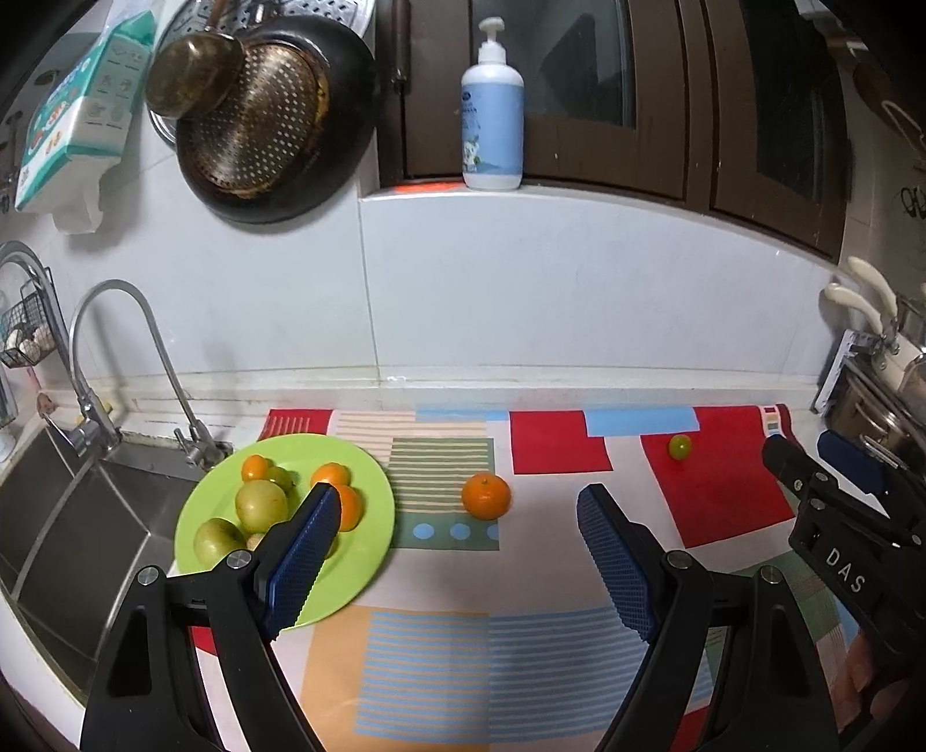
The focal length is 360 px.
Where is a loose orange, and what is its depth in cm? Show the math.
Location: (487, 495)
Endpoints: (468, 478), (504, 514)
Apparent size = √((504 − 468)² + (514 − 478)²) = 51 px
Physical size ≈ 4.4 cm
Depth = focal length × physical size / apparent size = 360 × 4.4 / 51 = 31.1 cm
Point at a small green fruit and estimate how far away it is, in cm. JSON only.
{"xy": [680, 447], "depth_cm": 33.0}
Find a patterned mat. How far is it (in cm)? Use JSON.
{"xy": [521, 637], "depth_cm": 20.6}
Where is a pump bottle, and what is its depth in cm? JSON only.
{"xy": [493, 116], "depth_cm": 24.7}
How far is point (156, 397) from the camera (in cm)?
41.5
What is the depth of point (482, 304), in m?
0.352
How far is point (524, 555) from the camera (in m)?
0.265
